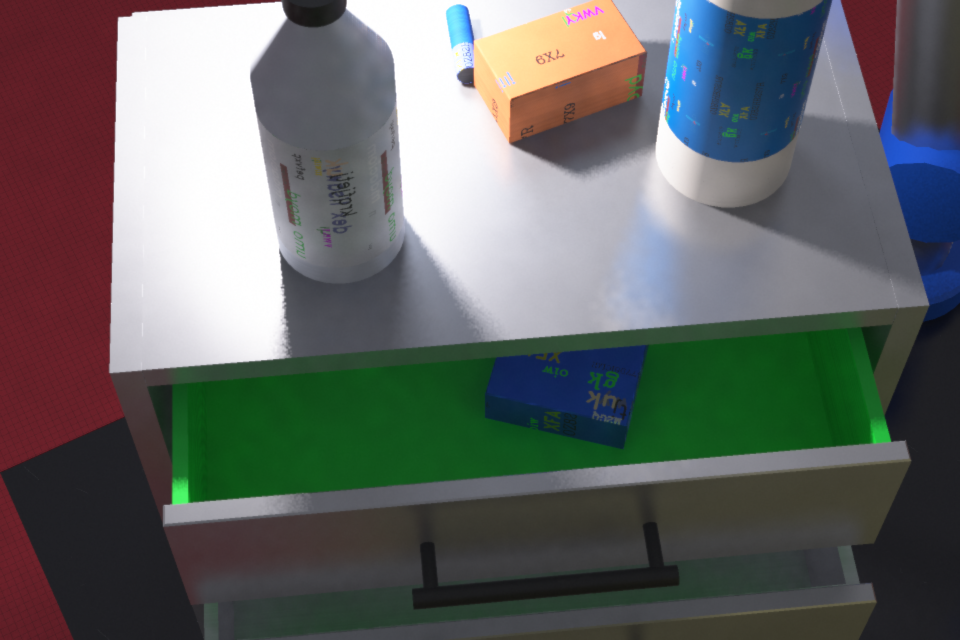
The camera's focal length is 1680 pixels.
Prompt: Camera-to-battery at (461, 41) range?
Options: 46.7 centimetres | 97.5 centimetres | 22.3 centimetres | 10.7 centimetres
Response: 97.5 centimetres

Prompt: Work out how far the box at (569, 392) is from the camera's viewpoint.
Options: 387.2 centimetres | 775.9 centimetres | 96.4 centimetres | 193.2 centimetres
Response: 96.4 centimetres

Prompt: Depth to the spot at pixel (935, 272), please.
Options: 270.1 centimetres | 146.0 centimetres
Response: 146.0 centimetres

